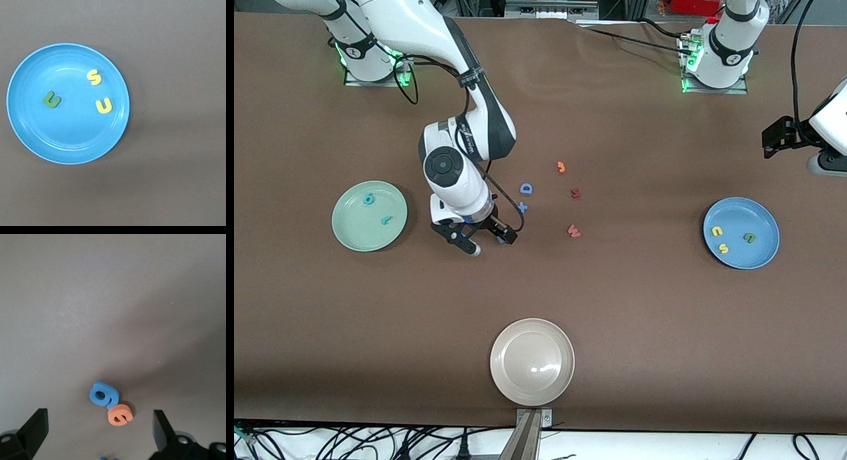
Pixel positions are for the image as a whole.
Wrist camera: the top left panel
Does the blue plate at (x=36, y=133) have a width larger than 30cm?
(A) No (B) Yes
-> (A) No
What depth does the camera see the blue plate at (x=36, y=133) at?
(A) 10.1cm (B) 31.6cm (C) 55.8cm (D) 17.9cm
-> (C) 55.8cm
